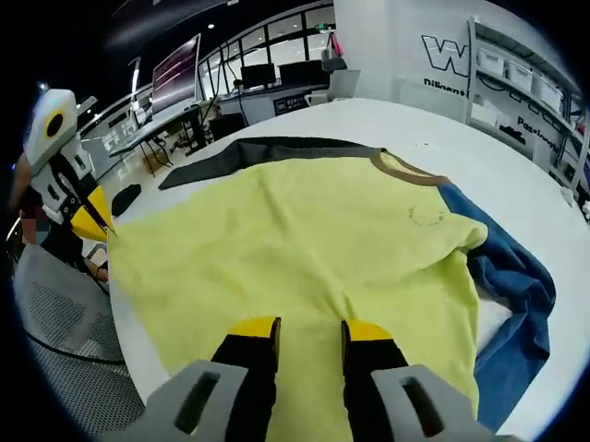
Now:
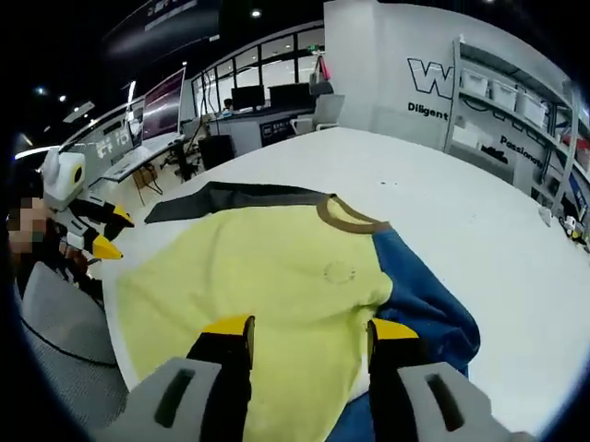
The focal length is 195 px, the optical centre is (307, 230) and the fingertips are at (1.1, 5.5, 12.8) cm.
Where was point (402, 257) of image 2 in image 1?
[473, 209]
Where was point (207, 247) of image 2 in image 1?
[250, 198]
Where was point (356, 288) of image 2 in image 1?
[449, 232]
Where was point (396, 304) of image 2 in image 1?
[489, 250]
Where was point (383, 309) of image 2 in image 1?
[474, 255]
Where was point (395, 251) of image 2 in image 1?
[465, 203]
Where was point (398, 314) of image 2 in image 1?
[487, 262]
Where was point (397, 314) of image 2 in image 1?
[486, 261]
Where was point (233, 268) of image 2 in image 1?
[289, 217]
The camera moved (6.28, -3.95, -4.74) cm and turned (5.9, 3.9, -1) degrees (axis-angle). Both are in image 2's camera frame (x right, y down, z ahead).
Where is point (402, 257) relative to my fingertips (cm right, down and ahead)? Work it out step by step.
Same point in image 1: (473, 209)
Lens distortion: too large to triangulate
Depth ~ 23.8 cm
Right of the camera ~ 12.8 cm
Down from the camera ~ 3.6 cm
From the fingertips = (right, down, depth) - fingertips = (12.8, 3.6, 23.8) - (1.1, 5.5, 12.8) = (11.7, -1.9, 11.0) cm
Would closing now pinch that exact spot? no
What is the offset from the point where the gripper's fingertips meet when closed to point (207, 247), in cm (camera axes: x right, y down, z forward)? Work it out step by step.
Same point in image 1: (250, 198)
Lens distortion: too large to triangulate
Depth ~ 27.2 cm
Right of the camera ~ -15.4 cm
Down from the camera ~ 2.6 cm
From the fingertips = (right, down, depth) - fingertips = (-15.4, 2.6, 27.2) - (1.1, 5.5, 12.8) = (-16.5, -2.9, 14.4) cm
Would closing now pinch that exact spot? no
